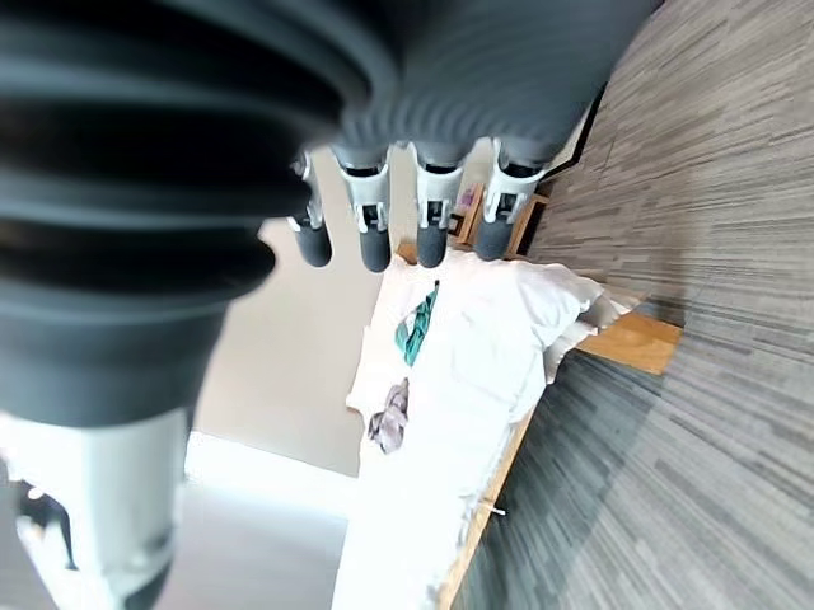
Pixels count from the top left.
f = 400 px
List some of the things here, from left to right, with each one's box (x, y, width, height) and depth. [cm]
1. white blanket: [332, 250, 271, 360]; 86.3 cm
2. gray cloth: [368, 379, 40, 75]; 103.0 cm
3. teal cloth: [396, 281, 43, 85]; 112.4 cm
4. wooden bed: [397, 193, 285, 417]; 89.1 cm

